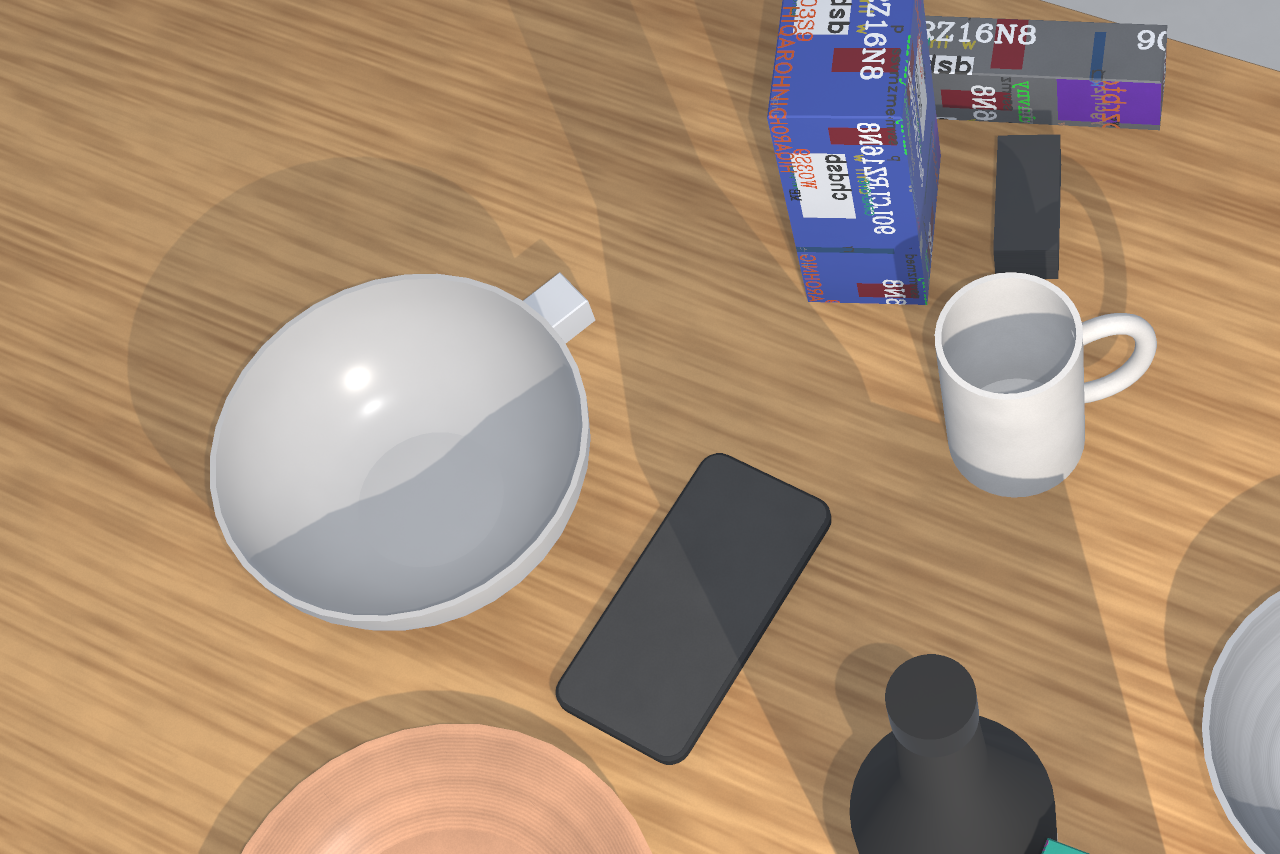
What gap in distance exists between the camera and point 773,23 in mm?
1278

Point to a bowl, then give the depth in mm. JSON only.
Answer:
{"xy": [401, 452], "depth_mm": 1188}

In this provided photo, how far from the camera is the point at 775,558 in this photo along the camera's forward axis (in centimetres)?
111.8

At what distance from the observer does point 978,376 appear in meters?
1.134

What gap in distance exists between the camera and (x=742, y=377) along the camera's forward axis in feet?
3.863

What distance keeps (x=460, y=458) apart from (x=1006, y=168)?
0.314m

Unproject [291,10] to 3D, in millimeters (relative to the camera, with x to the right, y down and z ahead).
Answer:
(-202, -242, 1344)

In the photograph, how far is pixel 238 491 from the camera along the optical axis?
3.753ft

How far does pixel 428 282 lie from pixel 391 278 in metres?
0.019

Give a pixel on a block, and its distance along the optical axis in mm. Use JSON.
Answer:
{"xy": [562, 307], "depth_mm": 1191}

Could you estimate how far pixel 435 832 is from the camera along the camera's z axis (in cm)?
108.8

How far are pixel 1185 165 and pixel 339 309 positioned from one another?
43.8 cm

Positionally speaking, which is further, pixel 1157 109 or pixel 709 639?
pixel 1157 109

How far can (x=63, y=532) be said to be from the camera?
1206mm

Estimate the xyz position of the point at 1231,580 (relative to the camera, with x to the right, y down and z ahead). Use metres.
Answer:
(0.276, 0.072, 1.081)

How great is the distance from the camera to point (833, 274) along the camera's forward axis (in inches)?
45.78

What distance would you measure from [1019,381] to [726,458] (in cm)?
14.9
